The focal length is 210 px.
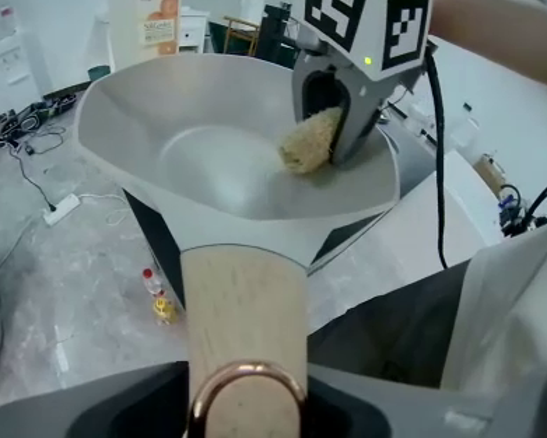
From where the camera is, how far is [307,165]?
0.236 metres

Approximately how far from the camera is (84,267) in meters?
0.703

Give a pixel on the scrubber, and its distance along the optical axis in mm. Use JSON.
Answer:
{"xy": [309, 143], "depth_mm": 222}

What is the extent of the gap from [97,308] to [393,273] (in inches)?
67.19

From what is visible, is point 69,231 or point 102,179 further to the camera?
point 102,179

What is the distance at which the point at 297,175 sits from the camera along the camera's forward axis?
0.259 metres

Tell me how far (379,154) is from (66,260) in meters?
1.195

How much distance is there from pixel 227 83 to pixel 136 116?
0.443 feet

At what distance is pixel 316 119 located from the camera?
22.3 centimetres

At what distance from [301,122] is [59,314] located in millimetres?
1090

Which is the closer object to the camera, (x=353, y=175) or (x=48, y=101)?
(x=353, y=175)

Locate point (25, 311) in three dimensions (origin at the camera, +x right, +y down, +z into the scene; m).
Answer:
(-1.075, 0.371, 0.469)

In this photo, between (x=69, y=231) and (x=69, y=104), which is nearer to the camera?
(x=69, y=231)

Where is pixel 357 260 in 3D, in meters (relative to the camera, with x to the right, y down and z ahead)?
(0.528, 0.247, 1.310)

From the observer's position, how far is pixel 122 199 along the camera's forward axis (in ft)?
3.229

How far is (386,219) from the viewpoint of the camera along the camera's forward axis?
144.5cm

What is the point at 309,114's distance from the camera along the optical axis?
0.235 metres

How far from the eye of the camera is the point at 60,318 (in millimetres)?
536

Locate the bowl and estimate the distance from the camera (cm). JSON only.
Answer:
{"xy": [202, 157], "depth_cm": 25.1}
